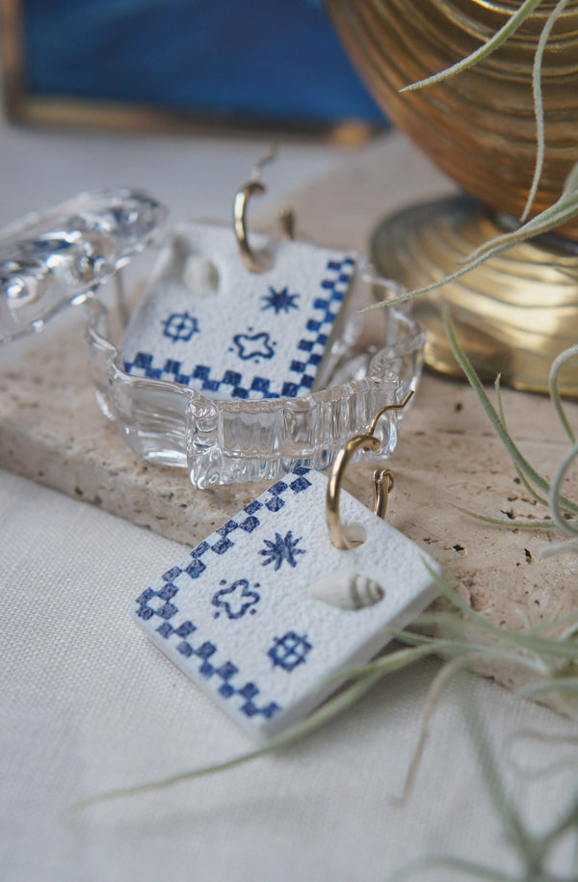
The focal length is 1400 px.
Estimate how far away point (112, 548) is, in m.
0.16
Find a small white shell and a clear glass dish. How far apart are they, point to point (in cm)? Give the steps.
Small white shell: pixel (347, 590), depth ≈ 14.0 cm
Clear glass dish: pixel (265, 421), depth ≈ 15.6 cm
Gap across the image ≈ 1.9 cm
Depth gap = 15.6 − 14.0 = 1.6 cm
Total distance = √(gap across the image² + depth gap²) = √(1.9² + 1.6²) = 2.5 cm
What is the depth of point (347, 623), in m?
0.14
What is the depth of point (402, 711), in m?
0.14
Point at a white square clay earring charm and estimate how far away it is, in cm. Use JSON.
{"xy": [287, 596], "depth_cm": 14.3}
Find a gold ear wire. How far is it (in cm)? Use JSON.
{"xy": [378, 480], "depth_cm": 15.4}
